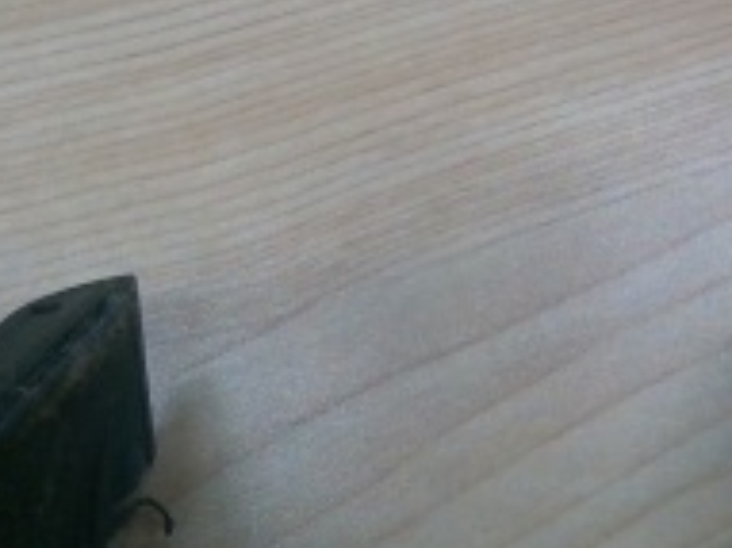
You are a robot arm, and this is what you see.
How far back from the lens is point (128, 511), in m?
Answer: 0.101 m
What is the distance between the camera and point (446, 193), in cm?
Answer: 11.9 cm
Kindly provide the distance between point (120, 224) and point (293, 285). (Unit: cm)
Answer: 2.7 cm
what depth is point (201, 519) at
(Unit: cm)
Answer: 10.1 cm
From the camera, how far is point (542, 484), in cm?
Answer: 10.0 cm
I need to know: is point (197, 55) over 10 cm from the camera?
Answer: yep
